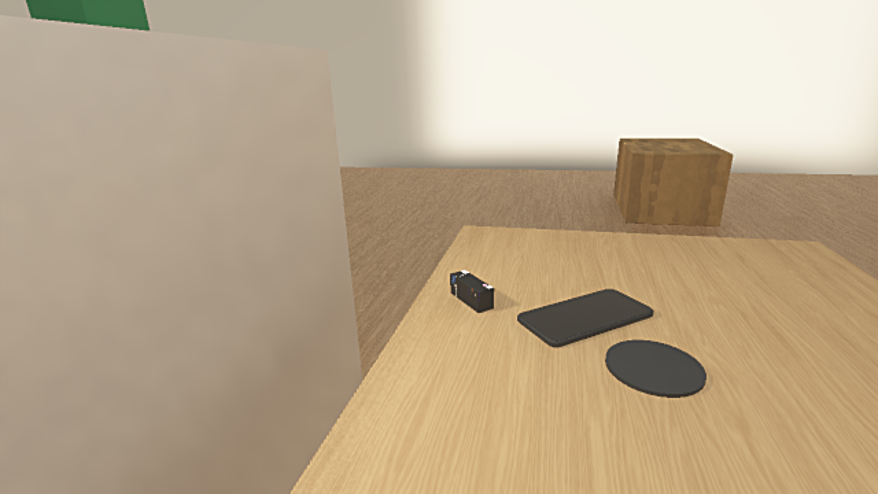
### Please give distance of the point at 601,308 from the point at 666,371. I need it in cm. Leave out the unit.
11.7

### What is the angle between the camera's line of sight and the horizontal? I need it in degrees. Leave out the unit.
20

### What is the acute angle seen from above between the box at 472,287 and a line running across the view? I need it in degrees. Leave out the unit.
61

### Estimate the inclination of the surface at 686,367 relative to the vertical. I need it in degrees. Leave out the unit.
90

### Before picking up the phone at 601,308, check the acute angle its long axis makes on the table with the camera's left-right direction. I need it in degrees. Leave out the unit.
25

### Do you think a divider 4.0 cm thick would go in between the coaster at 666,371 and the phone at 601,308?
no

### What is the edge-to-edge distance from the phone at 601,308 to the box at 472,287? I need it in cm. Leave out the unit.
3.6

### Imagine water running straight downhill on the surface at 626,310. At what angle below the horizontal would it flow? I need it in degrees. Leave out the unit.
1

